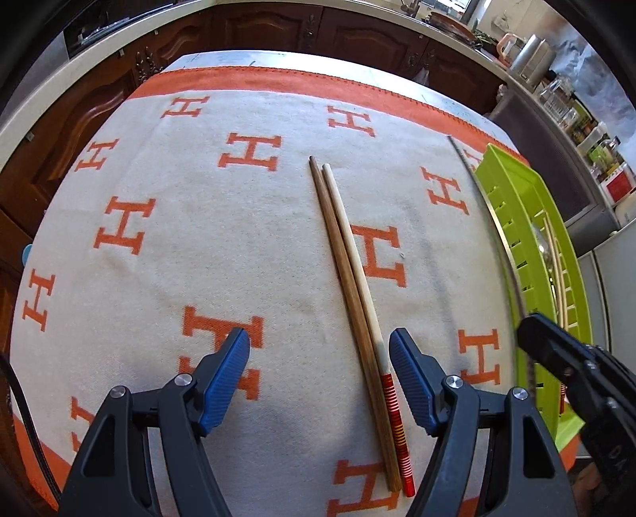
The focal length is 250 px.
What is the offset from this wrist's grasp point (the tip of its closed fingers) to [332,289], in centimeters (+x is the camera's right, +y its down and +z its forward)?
(0.9, -2.4, 1.0)

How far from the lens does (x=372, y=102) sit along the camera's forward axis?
0.24 m

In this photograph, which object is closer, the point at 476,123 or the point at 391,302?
the point at 391,302

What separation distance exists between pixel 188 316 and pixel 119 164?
0.521ft

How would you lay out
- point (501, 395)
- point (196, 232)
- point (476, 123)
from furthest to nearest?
point (476, 123), point (196, 232), point (501, 395)

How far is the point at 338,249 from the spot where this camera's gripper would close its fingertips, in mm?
52

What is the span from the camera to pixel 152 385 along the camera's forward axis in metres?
0.10

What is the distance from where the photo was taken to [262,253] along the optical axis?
14.1 cm

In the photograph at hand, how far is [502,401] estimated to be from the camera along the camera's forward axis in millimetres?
61

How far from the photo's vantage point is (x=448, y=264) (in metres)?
0.16

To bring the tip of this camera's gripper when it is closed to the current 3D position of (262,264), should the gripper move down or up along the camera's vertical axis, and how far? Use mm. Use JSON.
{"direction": "up", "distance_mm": 38}

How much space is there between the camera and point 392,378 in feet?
0.40

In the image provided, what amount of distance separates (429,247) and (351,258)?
65mm

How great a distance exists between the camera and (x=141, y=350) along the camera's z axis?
0.11 m

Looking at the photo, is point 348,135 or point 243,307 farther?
point 348,135

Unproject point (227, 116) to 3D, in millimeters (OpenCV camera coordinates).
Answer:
(-83, -143, 185)

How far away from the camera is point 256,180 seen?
0.527 ft

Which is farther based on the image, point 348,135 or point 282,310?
point 348,135

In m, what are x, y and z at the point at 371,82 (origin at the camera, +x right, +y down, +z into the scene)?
(0.079, -0.272, 0.271)

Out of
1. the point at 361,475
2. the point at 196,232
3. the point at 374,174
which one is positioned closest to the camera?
the point at 361,475

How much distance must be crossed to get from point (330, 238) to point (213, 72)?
0.29 metres

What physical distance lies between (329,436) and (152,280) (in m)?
0.13

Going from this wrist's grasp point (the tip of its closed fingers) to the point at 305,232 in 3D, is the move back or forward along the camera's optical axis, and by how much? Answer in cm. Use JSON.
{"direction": "forward", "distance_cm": 2.1}

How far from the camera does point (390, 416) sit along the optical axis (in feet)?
0.37

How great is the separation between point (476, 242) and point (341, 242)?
0.13 m

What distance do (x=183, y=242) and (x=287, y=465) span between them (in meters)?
0.14

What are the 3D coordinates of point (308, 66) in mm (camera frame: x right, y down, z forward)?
(-11, -292, 262)
